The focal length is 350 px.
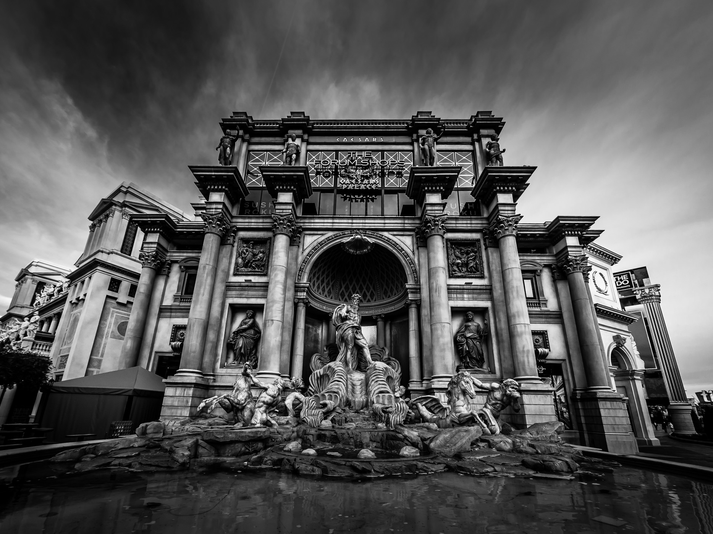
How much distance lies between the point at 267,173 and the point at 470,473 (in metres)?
16.8

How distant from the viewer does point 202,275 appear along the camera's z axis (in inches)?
692

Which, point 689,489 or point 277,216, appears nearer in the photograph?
point 689,489

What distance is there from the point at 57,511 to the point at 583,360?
19.9 m

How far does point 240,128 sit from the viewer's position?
23282 millimetres

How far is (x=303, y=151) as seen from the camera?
75.2 feet

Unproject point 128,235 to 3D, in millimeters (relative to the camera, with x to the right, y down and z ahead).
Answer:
(-19142, -2658, 29492)

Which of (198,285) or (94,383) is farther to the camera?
(198,285)

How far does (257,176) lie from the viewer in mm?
22612

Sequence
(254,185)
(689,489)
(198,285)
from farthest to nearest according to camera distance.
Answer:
(254,185), (198,285), (689,489)

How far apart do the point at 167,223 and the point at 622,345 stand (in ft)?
102

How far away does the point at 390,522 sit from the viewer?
4.64 m

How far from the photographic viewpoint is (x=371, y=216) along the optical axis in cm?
1999

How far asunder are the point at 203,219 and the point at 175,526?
56.1ft

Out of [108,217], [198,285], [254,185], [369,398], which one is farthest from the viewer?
[108,217]

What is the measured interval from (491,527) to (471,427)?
6388 millimetres

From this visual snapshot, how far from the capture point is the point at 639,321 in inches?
1753

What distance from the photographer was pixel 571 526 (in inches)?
178

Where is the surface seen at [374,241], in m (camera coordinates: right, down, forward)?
(0.99, -1.45, 19.22)

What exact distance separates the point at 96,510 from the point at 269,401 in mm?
7385

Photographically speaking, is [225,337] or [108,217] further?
[108,217]

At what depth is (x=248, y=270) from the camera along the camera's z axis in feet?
62.1

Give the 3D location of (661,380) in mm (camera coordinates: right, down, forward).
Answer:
(35478, 13209, 39916)
